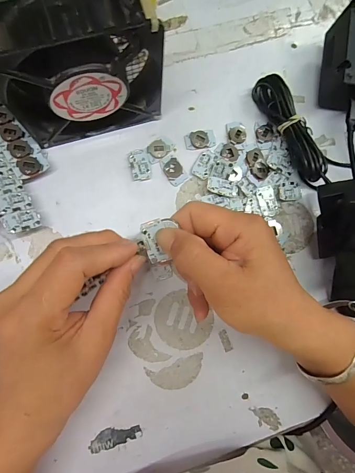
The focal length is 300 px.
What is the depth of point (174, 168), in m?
0.292
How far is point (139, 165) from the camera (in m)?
0.290
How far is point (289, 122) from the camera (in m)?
0.280
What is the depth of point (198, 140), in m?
0.297
